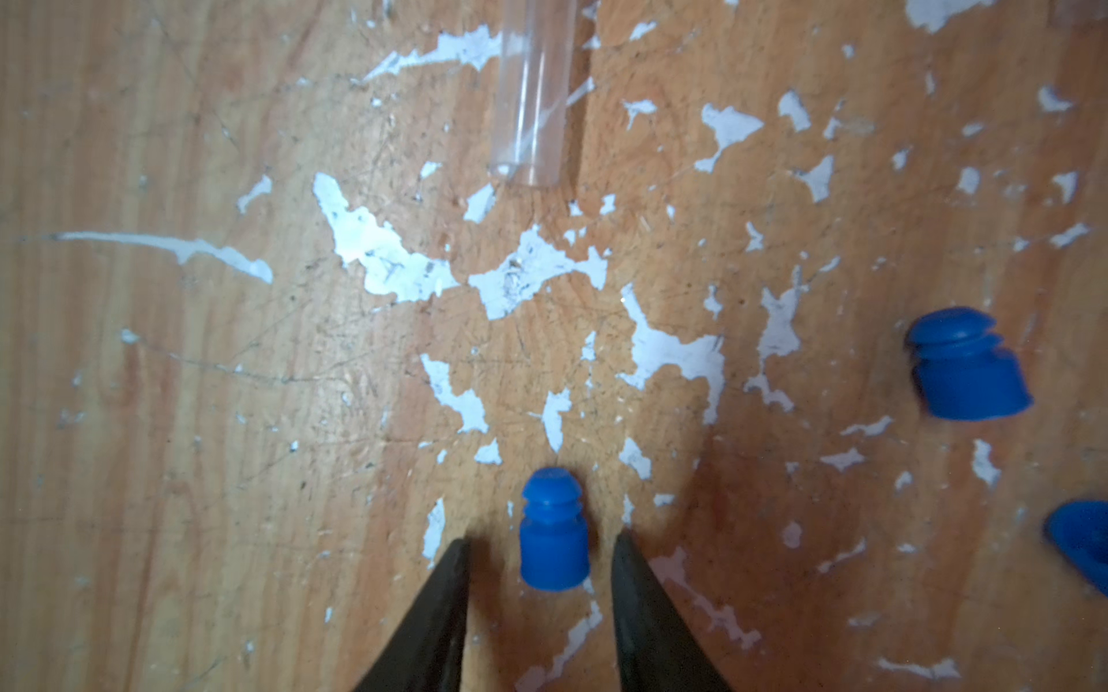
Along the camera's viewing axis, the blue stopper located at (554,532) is 85 millimeters out.
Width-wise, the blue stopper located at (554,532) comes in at 16 millimeters.
